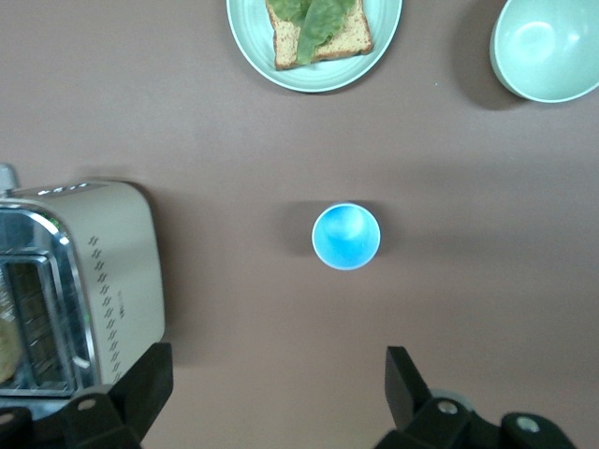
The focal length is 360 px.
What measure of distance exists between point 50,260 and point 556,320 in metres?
0.625

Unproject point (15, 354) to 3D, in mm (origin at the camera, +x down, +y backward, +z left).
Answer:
(129, -368, 294)

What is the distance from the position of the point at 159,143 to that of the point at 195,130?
5.2cm

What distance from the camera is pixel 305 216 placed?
493 millimetres

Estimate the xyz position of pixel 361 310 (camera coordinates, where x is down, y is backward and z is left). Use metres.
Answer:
(0.117, -0.521, -0.085)

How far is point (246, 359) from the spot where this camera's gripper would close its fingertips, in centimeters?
41.8

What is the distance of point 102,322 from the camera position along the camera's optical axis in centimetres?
37.3

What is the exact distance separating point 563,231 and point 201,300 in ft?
1.666

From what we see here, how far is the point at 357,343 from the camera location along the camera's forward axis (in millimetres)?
535

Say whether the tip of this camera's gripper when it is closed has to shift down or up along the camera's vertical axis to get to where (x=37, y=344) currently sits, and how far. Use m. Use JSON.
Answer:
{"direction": "down", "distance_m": 0.057}

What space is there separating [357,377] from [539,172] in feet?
1.246

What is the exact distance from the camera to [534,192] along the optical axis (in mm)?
466

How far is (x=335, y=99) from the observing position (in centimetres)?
45.3

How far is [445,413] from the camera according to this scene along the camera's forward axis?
0.102m

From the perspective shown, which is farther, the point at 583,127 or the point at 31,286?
the point at 583,127

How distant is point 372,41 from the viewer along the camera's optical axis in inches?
16.70

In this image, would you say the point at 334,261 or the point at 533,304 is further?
the point at 533,304

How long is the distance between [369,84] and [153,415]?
422 mm

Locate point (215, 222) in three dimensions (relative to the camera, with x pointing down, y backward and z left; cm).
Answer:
(-0.9, -50.2, 12.0)

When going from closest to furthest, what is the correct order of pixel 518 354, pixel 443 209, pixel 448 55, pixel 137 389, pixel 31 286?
pixel 137 389 < pixel 31 286 < pixel 448 55 < pixel 443 209 < pixel 518 354

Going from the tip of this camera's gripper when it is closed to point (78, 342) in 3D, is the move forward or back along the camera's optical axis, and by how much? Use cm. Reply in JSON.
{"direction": "forward", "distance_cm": 19.5}

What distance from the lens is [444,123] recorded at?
452mm

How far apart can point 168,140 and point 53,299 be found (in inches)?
9.25

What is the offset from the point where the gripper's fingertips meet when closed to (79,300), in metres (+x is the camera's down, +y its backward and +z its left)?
(0.007, -0.181, 0.204)

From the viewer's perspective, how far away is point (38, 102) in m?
0.475

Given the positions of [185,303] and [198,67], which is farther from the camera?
[185,303]

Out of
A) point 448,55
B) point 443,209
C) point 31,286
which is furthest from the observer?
point 443,209
